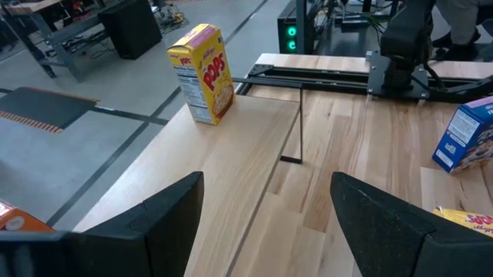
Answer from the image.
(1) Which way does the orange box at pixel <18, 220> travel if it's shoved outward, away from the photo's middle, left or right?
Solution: left
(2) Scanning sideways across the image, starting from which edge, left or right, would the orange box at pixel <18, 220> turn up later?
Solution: right
